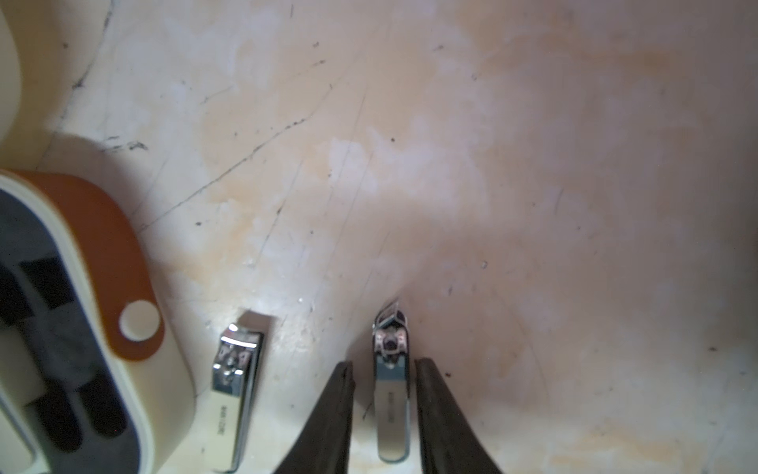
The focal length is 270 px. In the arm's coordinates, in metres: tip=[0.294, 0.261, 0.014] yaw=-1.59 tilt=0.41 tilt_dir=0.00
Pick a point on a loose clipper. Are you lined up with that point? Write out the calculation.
Loose clipper: pixel (391, 404)
Spot straight below the gripper: (380, 385)
Error right in the image ≈ 0.003 m
Error up in the image ≈ -0.005 m
Image right, in the arm's axes = (cos(yaw), sin(yaw)) = (cos(-1.59), sin(-1.59)) = (-0.019, -1.000)
Image up, in the arm's axes = (-sin(yaw), cos(yaw)) = (1.000, -0.019)
Move = error right · image right + error up · image up = 0.003 · (-0.019, -1.000) + (-0.005) · (1.000, -0.019) = (-0.005, -0.003) m
Target = tip + move = (0.294, 0.261) + (-0.005, -0.003) = (0.289, 0.258) m
Distance to move = √((-0.005)² + (-0.003)²) = 0.006 m
Lined up (within 0.02 m)? 0.006 < 0.02, so yes
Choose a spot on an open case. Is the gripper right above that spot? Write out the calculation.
Open case: pixel (172, 394)
Spot straight below the gripper: (380, 385)
Error right in the image ≈ -0.071 m
Error up in the image ≈ 0.000 m
Image right, in the arm's axes = (cos(yaw), sin(yaw)) = (cos(-1.59), sin(-1.59)) = (-0.019, -1.000)
Image up, in the arm's axes = (-sin(yaw), cos(yaw)) = (1.000, -0.019)
Move = error right · image right + error up · image up = -0.071 · (-0.019, -1.000) + 0.000 · (1.000, -0.019) = (0.001, 0.071) m
Target = tip + move = (0.294, 0.261) + (0.001, 0.071) = (0.295, 0.332) m
Distance to move = √(0.001² + 0.071²) = 0.071 m
Lined up (within 0.02 m)? 0.071 ≥ 0.02, so no
